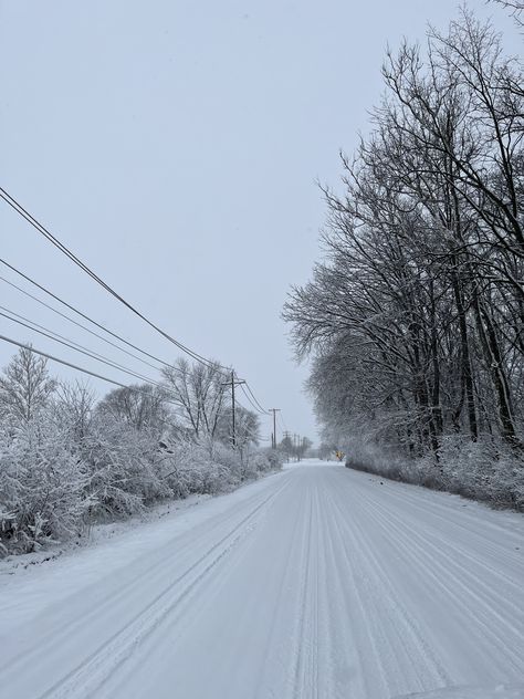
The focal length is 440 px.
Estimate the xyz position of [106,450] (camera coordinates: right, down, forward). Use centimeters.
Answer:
(-410, 267, 1148)

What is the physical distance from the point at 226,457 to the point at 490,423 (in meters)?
14.2

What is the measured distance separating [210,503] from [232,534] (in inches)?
294

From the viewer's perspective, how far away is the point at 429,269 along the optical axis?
13.5 m

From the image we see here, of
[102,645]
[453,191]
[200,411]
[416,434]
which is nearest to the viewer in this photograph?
[102,645]

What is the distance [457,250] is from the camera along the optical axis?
37.1ft

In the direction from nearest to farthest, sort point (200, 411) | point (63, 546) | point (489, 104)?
point (63, 546)
point (489, 104)
point (200, 411)

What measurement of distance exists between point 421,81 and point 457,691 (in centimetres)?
1418

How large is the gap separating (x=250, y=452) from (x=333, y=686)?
36.3 metres

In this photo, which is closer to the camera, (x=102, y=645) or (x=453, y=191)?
(x=102, y=645)

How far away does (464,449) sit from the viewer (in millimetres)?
13852

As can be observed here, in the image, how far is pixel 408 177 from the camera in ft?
42.2

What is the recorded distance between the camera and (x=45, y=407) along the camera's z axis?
37.4 feet

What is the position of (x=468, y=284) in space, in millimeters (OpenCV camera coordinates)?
(6727, -2110, 14203)

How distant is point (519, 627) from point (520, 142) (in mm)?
12216

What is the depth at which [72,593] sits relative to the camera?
473 cm

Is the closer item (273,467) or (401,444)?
(401,444)

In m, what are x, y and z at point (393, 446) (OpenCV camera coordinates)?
(7.82, 5.78, 26.00)

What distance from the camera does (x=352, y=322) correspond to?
21.5 m

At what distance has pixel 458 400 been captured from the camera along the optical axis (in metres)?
21.3

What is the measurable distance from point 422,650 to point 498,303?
17.1 m

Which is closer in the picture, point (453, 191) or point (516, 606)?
point (516, 606)

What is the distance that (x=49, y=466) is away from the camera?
26.3ft
